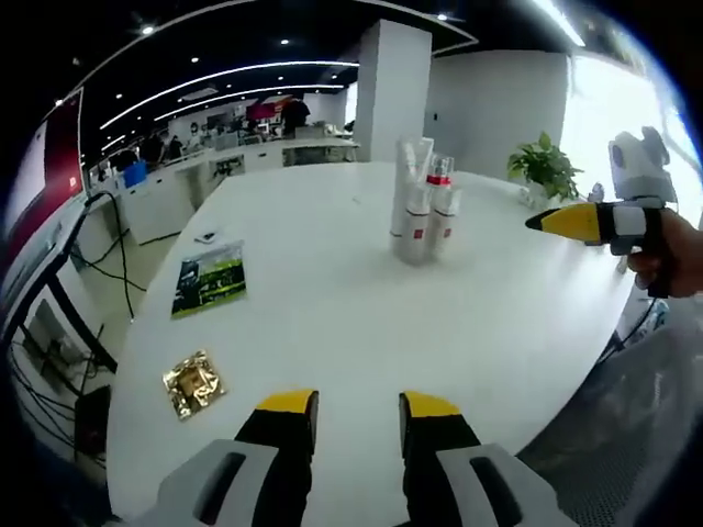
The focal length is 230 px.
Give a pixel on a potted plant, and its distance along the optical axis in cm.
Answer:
(544, 171), 67.7 cm

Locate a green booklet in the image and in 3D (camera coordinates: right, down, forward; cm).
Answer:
[207,280], at (-23.0, -0.9, 29.4)

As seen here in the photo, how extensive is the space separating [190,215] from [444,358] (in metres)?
2.863

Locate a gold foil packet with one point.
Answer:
(193, 381)

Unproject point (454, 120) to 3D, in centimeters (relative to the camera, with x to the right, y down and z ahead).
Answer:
(129.7, -228.6, 239.4)

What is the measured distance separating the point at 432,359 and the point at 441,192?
0.238 meters

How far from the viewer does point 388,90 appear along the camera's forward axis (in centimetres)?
190.0

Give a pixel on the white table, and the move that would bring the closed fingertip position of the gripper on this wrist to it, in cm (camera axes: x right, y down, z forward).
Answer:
(328, 320), offset (-3.3, -1.2, 13.5)

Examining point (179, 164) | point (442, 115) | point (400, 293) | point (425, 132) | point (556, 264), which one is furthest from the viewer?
point (425, 132)

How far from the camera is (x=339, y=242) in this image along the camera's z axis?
1.302 feet

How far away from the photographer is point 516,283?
33.8 cm

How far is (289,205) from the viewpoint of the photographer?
1.736ft

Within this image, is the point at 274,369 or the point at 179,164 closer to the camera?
the point at 274,369

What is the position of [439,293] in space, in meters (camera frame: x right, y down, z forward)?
(0.110, 0.010, 0.307)

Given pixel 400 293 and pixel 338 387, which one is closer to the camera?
pixel 338 387

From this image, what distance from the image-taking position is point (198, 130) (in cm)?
339.0

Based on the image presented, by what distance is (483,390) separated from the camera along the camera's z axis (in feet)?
0.638

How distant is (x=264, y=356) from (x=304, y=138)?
3360mm

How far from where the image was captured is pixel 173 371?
178mm

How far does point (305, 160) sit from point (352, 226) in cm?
298.8

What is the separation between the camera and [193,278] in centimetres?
29.6
